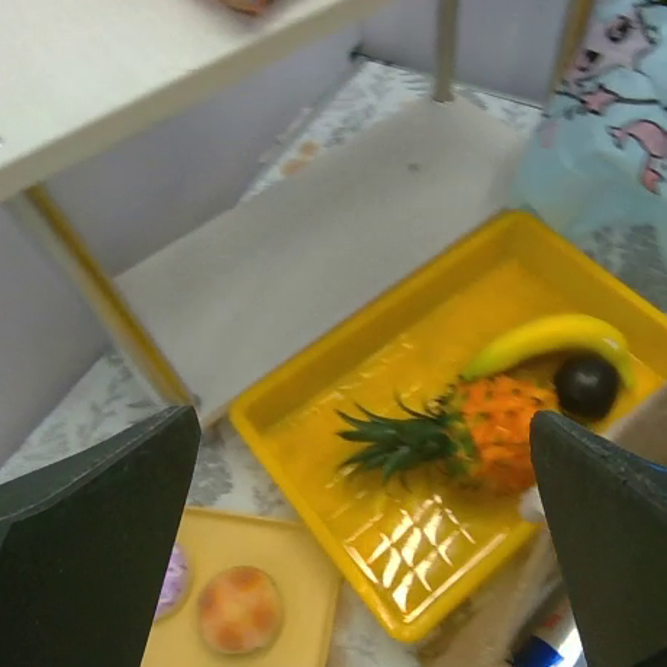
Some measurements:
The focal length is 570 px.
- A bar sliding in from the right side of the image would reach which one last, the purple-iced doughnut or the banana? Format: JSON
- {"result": "the purple-iced doughnut"}
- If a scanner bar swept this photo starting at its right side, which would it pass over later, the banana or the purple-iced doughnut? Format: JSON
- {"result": "the purple-iced doughnut"}
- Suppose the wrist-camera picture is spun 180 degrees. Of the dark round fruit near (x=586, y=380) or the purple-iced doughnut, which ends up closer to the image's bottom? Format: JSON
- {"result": "the dark round fruit"}
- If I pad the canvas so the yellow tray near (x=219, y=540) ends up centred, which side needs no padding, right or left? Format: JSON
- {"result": "right"}
